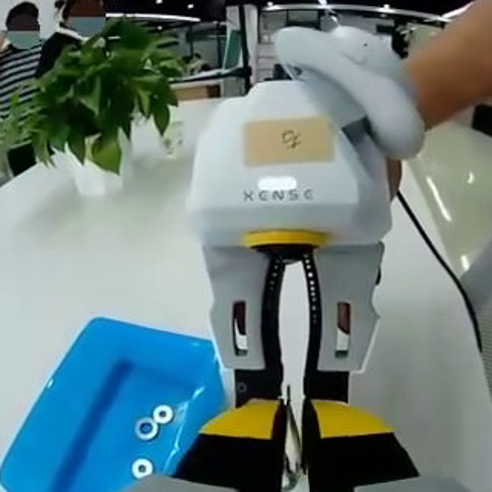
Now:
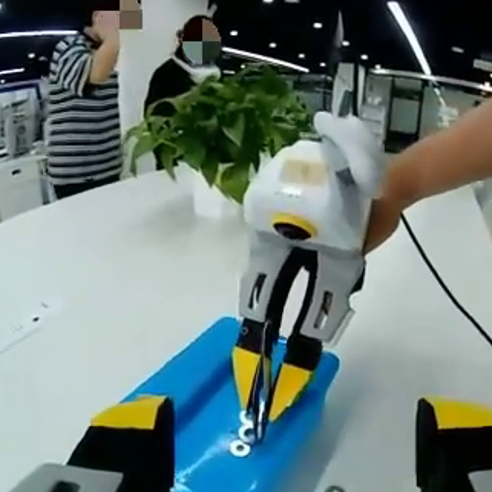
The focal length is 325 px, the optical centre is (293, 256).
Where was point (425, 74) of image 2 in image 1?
[321, 4]
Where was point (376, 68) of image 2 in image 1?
[268, 5]
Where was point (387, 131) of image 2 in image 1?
hidden
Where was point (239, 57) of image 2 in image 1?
[125, 20]
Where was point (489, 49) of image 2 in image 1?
out of view
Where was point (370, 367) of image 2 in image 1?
hidden
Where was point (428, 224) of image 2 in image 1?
hidden
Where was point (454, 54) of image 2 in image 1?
out of view
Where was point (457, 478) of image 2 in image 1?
on the gripper
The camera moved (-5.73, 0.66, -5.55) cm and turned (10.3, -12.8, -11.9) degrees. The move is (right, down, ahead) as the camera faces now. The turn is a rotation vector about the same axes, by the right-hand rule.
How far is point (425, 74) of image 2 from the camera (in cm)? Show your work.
Same point in image 1: (321, 4)
Lens distortion: too large to triangulate
Estimated depth ≈ 490.2 cm
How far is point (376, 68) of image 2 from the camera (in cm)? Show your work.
Same point in image 1: (268, 5)
Lens distortion: too large to triangulate
Estimated depth ≈ 506.2 cm
